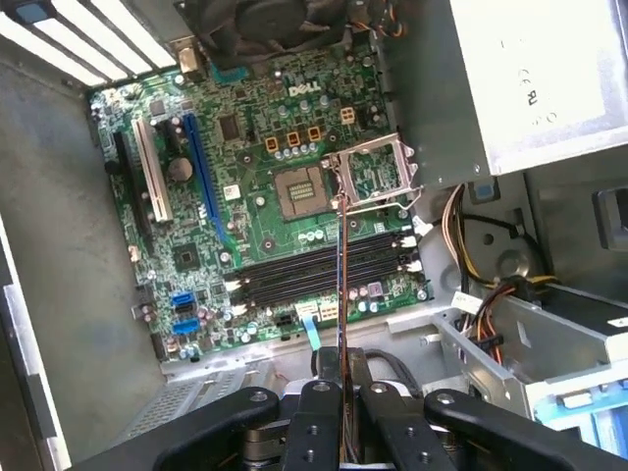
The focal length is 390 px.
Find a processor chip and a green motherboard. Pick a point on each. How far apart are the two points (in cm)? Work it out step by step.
Processor chip: at (301, 193), depth ≈ 33.2 cm
Green motherboard: at (240, 137), depth ≈ 33.0 cm
Gap in the image plane ≈ 7.0 cm
Depth gap = 33.2 − 33.0 = 0.2 cm
Distance = √(gap in the image plane² + depth gap²) = √(7.0² + 0.2²) = 7.0 cm
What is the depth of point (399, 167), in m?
0.309
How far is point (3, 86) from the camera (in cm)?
24.2
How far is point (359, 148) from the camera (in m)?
0.317
